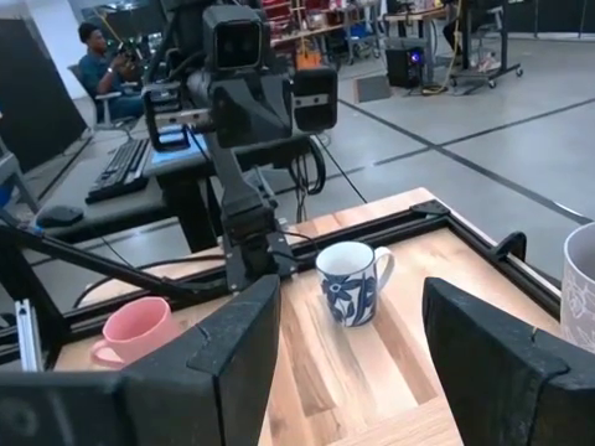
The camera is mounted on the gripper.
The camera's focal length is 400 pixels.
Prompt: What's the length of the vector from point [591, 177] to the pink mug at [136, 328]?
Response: About 324 cm

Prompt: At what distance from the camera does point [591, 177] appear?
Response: About 277 cm

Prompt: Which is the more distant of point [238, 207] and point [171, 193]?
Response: Point [171, 193]

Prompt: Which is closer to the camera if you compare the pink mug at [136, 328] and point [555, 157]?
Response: The pink mug at [136, 328]

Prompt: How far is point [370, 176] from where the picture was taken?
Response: About 355 cm

